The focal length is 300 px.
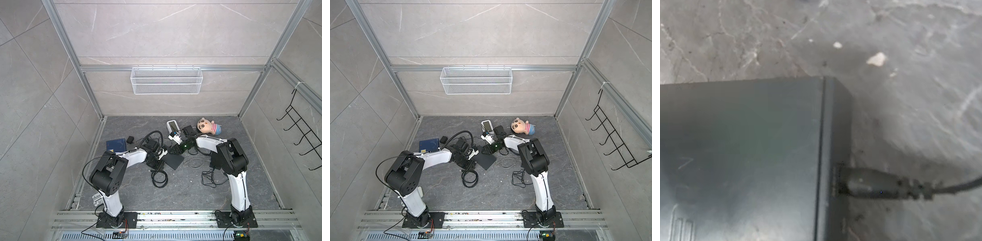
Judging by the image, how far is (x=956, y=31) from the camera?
4.16 inches

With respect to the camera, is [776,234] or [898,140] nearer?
[776,234]

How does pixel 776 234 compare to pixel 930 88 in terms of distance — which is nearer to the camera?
pixel 776 234

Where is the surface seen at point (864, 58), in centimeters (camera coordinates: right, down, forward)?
(1.5, -2.2, 11.5)

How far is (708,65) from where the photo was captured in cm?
14.1

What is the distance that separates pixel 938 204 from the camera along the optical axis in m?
0.100

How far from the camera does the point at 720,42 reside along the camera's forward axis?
0.461 feet

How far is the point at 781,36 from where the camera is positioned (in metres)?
0.129

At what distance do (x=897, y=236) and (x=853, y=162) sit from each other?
2.6cm

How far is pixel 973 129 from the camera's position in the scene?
3.94 inches

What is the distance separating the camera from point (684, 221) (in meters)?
0.097

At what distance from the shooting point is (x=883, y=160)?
0.353 feet

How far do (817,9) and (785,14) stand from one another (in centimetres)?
1.5

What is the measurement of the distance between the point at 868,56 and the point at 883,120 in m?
0.023

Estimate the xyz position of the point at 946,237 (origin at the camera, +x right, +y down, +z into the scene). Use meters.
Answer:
(0.037, 0.033, 0.098)

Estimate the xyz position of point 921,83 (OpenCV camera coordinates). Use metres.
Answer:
(0.033, -0.012, 0.107)

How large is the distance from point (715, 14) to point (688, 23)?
18 millimetres

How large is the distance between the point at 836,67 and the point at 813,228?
0.196 feet

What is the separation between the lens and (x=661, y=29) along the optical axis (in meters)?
0.157
